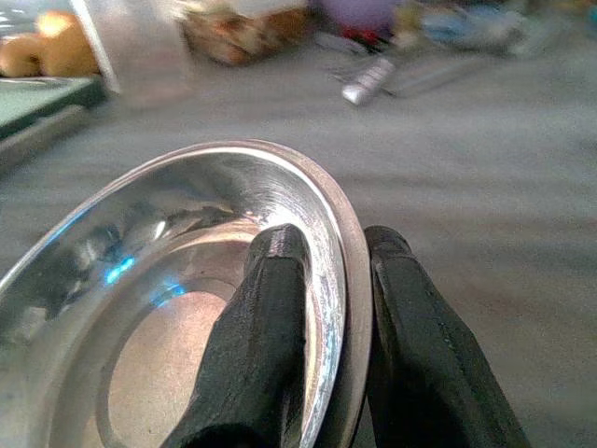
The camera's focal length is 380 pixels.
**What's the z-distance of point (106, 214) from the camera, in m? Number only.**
0.157

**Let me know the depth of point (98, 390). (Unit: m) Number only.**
0.137

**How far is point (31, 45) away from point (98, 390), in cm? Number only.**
48.2

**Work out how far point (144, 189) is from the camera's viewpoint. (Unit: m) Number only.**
0.156

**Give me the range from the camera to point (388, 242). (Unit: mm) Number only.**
89

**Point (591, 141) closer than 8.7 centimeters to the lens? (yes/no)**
no

